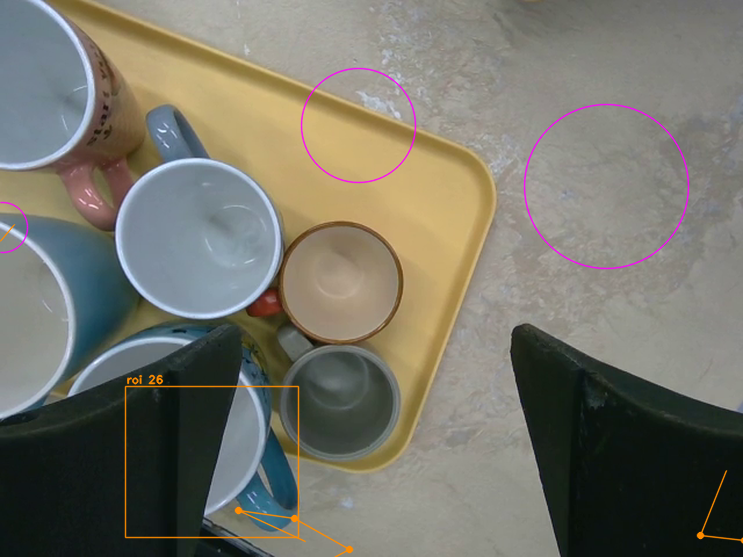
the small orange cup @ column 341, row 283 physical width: 6.3 cm.
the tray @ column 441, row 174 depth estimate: 29.0 cm.
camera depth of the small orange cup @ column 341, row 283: 28.5 cm.
